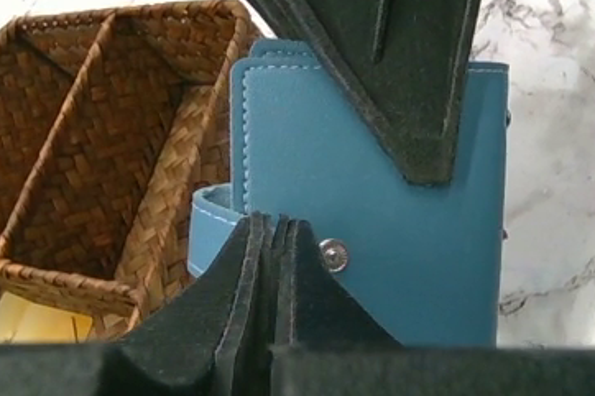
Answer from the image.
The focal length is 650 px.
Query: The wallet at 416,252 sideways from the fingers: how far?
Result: Right: 36 millimetres.
